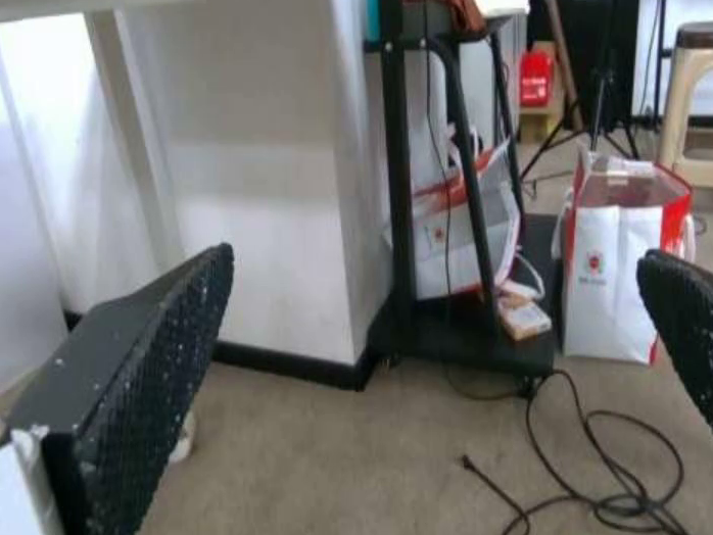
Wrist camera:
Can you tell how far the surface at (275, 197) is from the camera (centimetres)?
About 106.8cm.
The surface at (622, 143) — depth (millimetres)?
About 2413mm.
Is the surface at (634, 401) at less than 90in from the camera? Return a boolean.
True
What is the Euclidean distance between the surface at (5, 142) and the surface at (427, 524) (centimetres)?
About 118.8cm.
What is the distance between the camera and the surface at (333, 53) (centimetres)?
About 94.2cm.
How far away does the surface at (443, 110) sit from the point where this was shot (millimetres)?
About 1238mm.
